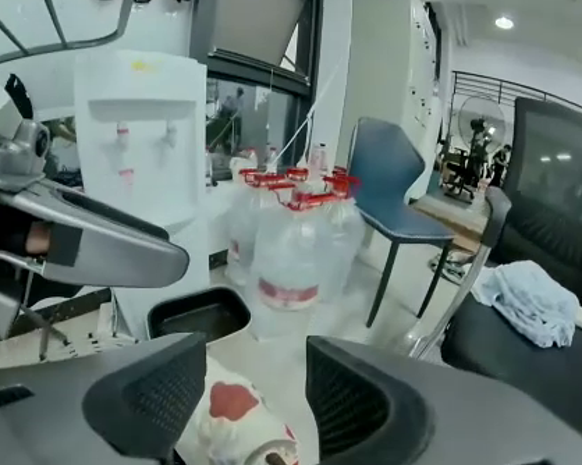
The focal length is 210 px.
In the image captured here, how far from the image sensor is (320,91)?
140.7 centimetres

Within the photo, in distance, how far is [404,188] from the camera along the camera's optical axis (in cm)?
103.6

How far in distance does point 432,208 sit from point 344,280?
1.707m

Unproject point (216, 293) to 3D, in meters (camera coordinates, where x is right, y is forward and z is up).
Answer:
(-0.228, 0.612, -0.190)

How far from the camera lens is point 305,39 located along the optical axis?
1264mm

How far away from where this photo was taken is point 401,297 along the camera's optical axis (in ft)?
3.423

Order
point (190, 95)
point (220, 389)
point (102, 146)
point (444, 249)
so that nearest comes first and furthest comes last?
point (220, 389)
point (102, 146)
point (190, 95)
point (444, 249)

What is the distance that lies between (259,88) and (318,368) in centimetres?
163.0

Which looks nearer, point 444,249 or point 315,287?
point 315,287

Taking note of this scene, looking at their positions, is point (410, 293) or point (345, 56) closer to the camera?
point (410, 293)

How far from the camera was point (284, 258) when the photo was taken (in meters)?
0.554

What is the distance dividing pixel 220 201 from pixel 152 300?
1.891ft

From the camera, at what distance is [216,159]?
1.295m

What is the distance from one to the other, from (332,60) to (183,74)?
1.359 meters

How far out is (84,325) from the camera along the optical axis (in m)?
0.525

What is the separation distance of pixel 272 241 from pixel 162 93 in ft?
1.475

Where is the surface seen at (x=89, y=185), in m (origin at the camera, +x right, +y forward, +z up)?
(-0.411, 0.313, 0.100)

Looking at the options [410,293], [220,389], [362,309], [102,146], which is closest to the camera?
[220,389]

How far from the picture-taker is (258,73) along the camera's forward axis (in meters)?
1.085

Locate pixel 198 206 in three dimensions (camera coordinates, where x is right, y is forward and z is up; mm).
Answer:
(-252, 538, 72)

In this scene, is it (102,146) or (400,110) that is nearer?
(102,146)

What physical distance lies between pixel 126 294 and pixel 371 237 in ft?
4.590

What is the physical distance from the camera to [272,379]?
57.0 centimetres
